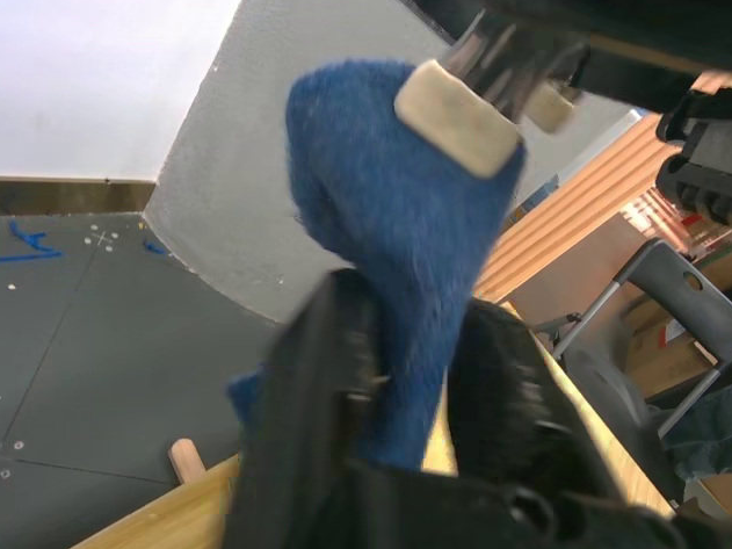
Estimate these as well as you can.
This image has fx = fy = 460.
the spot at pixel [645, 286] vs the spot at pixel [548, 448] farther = the spot at pixel [645, 286]
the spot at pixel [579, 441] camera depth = 6.1 cm
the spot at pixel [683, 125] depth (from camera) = 11.9 cm
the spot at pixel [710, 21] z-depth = 6.6 cm
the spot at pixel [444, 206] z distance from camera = 7.6 cm
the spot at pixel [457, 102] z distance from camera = 7.6 cm
